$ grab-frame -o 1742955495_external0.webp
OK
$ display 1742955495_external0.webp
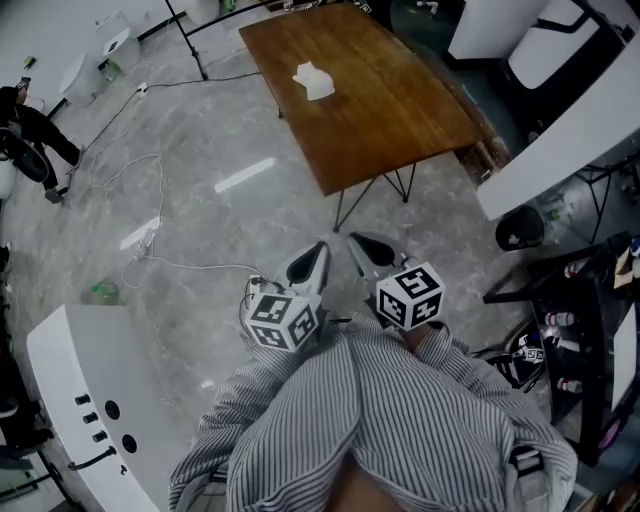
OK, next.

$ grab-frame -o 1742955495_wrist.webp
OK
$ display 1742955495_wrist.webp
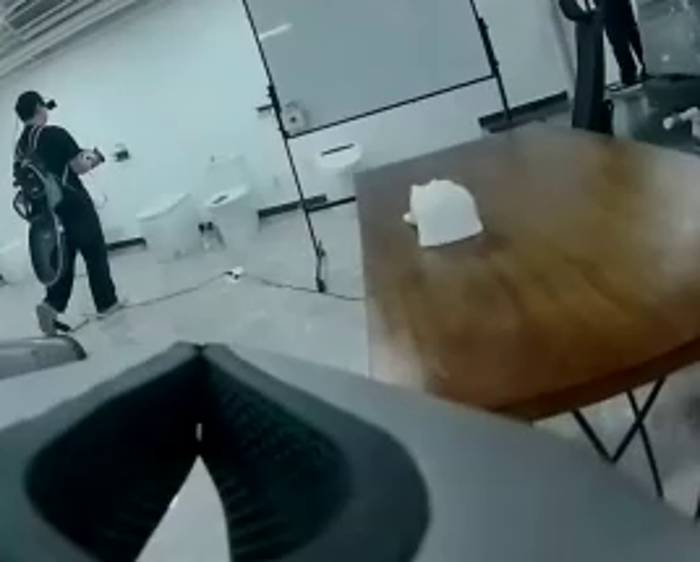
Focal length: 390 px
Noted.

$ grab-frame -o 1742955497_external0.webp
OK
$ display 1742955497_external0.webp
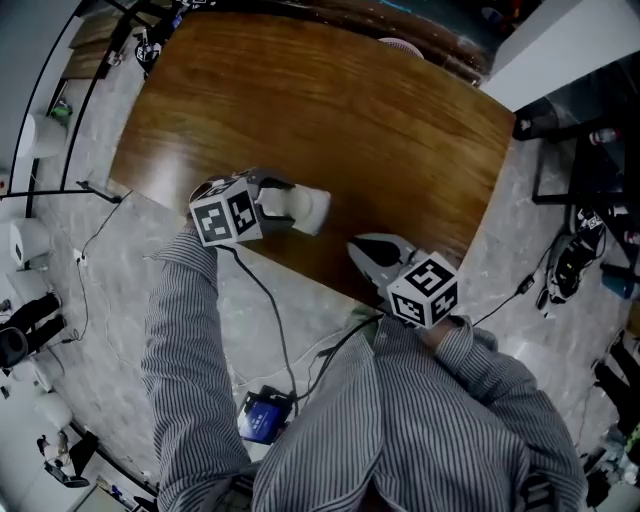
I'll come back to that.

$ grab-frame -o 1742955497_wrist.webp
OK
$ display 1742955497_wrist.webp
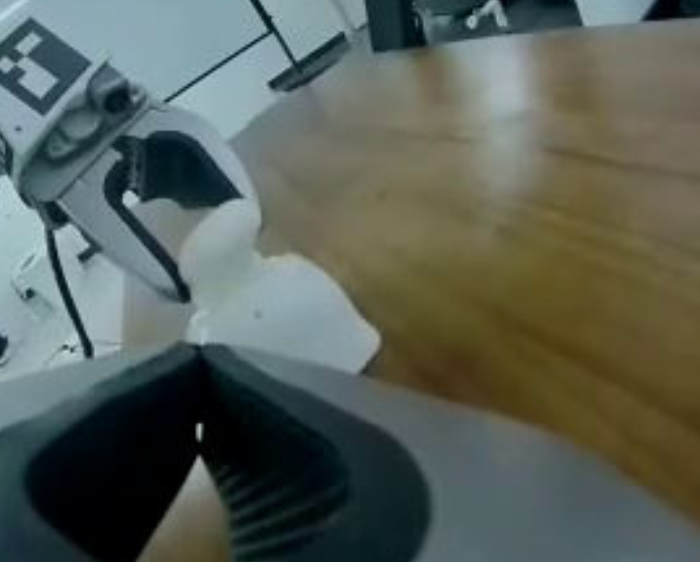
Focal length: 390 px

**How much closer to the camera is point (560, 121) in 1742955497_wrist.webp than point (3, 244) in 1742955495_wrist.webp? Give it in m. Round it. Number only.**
3.5

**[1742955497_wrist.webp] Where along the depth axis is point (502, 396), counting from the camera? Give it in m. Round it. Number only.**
0.2

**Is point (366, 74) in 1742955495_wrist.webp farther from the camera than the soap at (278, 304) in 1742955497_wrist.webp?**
Yes

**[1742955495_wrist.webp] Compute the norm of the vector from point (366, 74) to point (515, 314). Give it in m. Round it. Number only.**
1.9

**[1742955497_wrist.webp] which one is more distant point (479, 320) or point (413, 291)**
point (413, 291)

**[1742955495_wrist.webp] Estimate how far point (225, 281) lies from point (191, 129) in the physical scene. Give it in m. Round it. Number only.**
1.8

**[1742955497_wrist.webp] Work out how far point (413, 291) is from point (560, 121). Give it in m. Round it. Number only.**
0.2

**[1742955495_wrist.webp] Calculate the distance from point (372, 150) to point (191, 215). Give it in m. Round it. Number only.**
1.8

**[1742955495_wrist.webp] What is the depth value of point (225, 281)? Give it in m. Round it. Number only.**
2.7

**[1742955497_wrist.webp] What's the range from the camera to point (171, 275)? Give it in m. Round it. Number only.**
0.2

